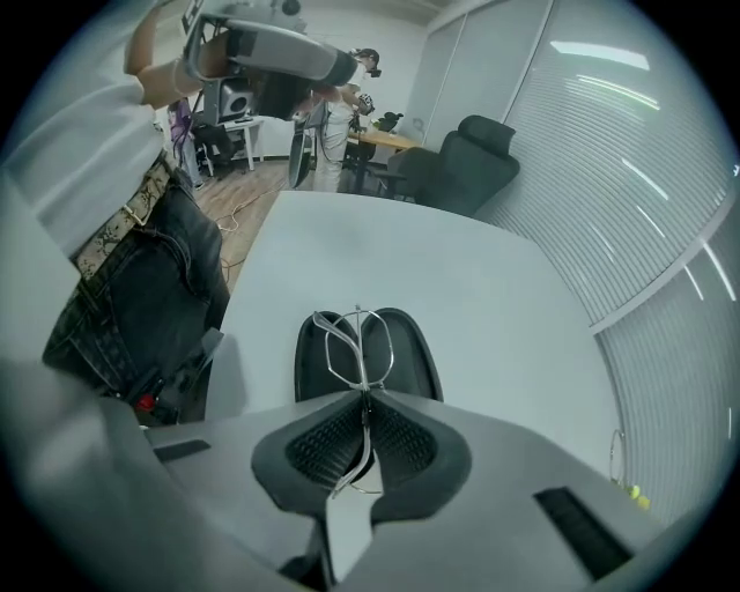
I'd like to know which is nearer the camera: the point at (259, 162) or the point at (433, 295). Answer: The point at (433, 295)
Which is nearest the camera out of the point at (305, 392) and the point at (345, 298)? Answer: The point at (305, 392)
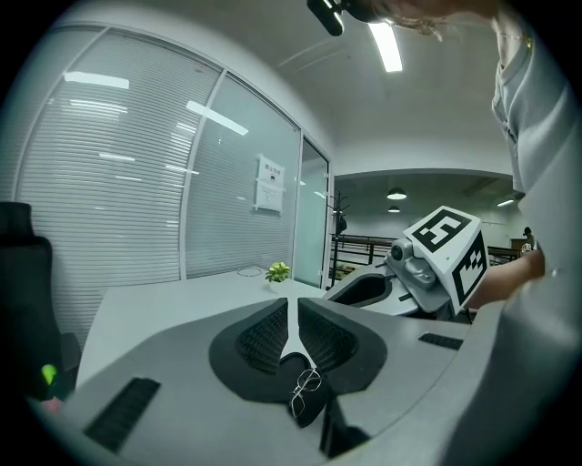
I'd like to know which is nearer the camera: the point at (198, 275) or the point at (326, 282). Answer: The point at (198, 275)
Which is nearest the camera out of the point at (285, 217) and the point at (353, 129)? Answer: The point at (285, 217)
